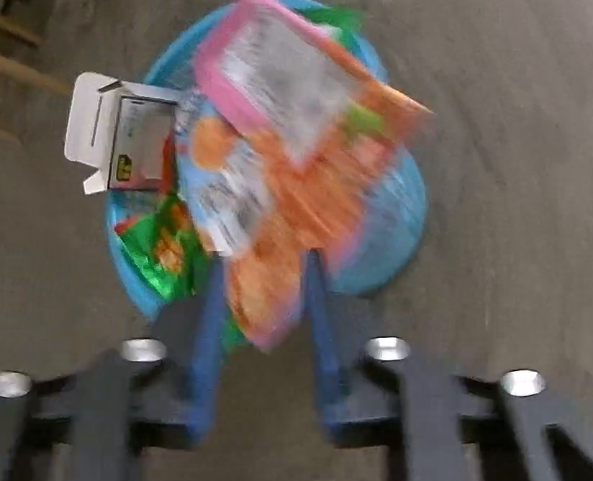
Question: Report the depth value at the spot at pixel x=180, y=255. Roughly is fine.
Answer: 32 centimeters

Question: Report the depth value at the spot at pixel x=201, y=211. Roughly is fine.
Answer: 29 centimeters

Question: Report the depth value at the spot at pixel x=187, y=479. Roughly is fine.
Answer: 53 centimeters

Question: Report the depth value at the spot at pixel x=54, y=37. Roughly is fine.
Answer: 98 centimeters

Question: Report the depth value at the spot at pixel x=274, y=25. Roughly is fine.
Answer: 25 centimeters

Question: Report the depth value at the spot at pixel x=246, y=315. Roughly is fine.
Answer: 25 centimeters

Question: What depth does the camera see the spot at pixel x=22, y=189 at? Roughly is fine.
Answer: 89 centimeters

